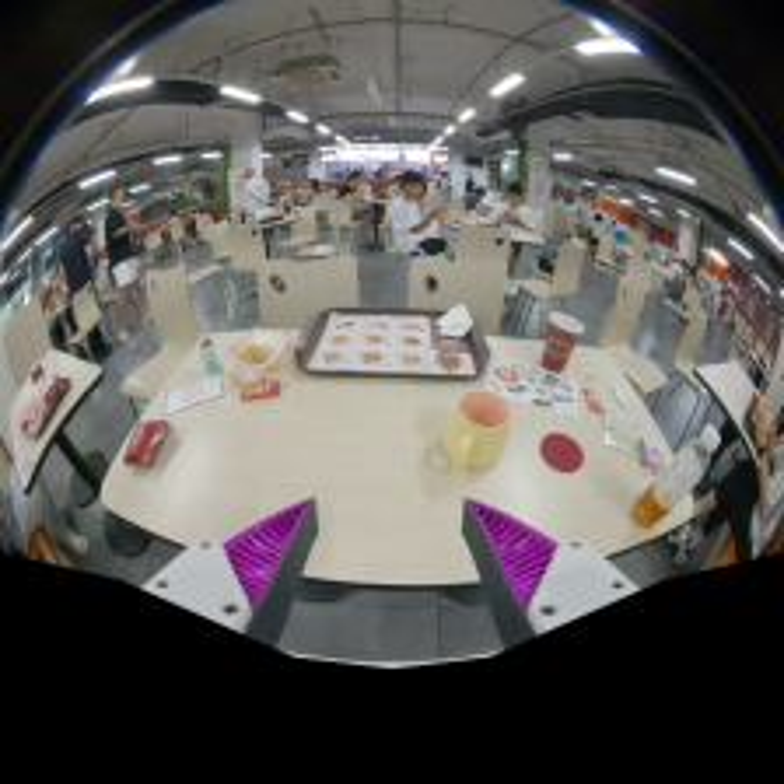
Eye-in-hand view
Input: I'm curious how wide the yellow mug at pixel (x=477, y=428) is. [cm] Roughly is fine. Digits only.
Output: 9
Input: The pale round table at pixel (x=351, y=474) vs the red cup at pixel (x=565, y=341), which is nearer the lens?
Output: pale round table
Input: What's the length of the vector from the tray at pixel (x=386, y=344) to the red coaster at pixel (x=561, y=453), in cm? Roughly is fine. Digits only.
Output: 46
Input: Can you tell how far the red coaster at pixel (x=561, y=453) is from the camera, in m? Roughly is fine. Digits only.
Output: 0.49
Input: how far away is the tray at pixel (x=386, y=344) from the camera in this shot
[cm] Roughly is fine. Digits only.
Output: 73
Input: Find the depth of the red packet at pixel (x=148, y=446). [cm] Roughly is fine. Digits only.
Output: 43
